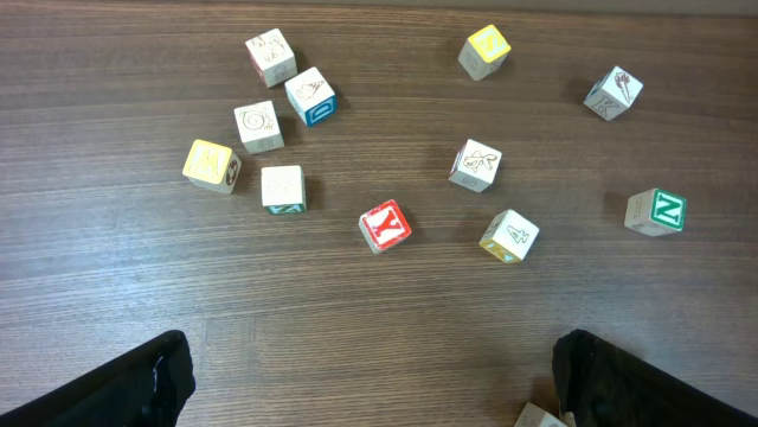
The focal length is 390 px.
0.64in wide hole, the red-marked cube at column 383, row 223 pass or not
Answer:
No.
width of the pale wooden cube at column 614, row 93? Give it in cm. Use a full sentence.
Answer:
Edge to edge, the pale wooden cube at column 614, row 93 spans 3.6cm.
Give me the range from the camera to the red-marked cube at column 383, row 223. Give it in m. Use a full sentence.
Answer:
The z-distance from the camera to the red-marked cube at column 383, row 223 is 0.291m.
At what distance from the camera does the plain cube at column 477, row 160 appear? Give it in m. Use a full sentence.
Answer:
In camera coordinates, the plain cube at column 477, row 160 has a depth of 0.310m.
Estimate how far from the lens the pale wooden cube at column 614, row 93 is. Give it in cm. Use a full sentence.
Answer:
The pale wooden cube at column 614, row 93 lies at roughly 33.8cm from the camera.
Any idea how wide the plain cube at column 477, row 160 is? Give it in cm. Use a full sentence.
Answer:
The plain cube at column 477, row 160 is approximately 3.3cm in width.
